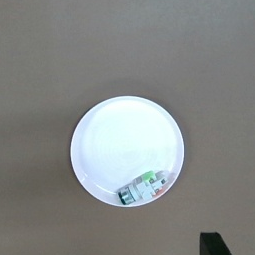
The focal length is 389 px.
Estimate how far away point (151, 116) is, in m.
0.636
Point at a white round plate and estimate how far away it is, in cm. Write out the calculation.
Pixel: (119, 134)
Endpoints: (70, 151), (184, 151)
Size in pixels = 184 − 70 = 114 px
Physical size ≈ 18.8 cm
Distance = focal length × physical size ÷ size in pixels = 389 × 18.8 ÷ 114 = 64.2 cm
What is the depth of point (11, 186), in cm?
65.7
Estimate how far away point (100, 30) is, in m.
0.625
